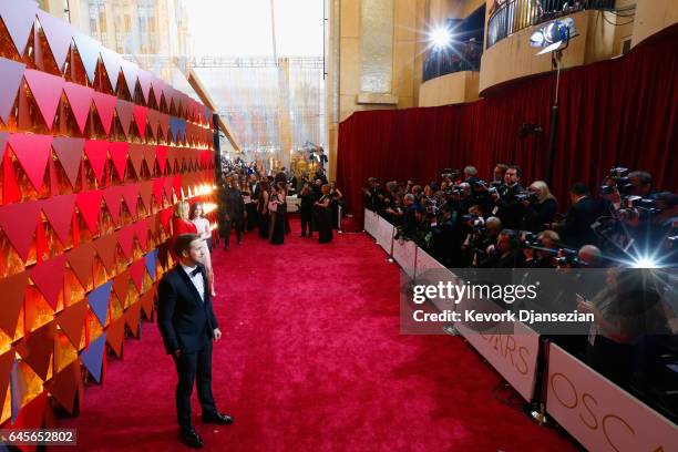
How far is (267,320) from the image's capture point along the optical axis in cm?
515

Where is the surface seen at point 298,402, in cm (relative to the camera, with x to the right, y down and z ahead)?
(-36, 157, 346)

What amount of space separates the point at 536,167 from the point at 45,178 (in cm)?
683

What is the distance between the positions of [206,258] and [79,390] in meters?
1.77

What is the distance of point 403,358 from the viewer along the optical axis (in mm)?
4207

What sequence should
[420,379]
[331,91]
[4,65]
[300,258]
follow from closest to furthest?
[4,65] < [420,379] < [300,258] < [331,91]

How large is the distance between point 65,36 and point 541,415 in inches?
193

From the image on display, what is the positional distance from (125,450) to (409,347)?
286cm

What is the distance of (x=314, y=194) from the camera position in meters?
10.2

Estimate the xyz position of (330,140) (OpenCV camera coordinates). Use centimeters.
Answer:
(-32, -326, 1481)

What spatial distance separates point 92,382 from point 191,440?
1484mm

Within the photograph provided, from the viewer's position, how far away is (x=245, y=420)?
10.6 ft

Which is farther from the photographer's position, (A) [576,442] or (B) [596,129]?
(B) [596,129]

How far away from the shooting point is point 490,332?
3920 mm

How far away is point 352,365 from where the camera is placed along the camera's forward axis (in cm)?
409

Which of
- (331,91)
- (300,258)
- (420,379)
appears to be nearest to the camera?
(420,379)

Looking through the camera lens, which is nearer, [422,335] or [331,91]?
[422,335]

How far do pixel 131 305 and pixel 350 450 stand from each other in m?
2.92

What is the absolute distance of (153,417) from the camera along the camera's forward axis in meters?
3.26

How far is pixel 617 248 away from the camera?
3.33 meters

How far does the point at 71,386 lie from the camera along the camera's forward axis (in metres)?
3.14

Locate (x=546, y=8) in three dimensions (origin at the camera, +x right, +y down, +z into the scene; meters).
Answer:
(3.68, -3.86, 6.92)

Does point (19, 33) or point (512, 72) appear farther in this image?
point (512, 72)
